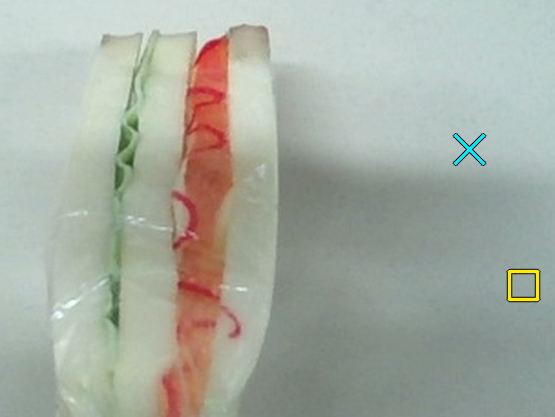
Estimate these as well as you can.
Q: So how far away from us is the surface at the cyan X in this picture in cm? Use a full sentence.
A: The image puts the surface at the cyan X at a depth of 26 centimetres.
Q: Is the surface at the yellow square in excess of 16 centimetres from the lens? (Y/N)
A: Y
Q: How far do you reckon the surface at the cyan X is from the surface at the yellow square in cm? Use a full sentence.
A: distance from the surface at the cyan X to the surface at the yellow square is roughly 6 centimetres
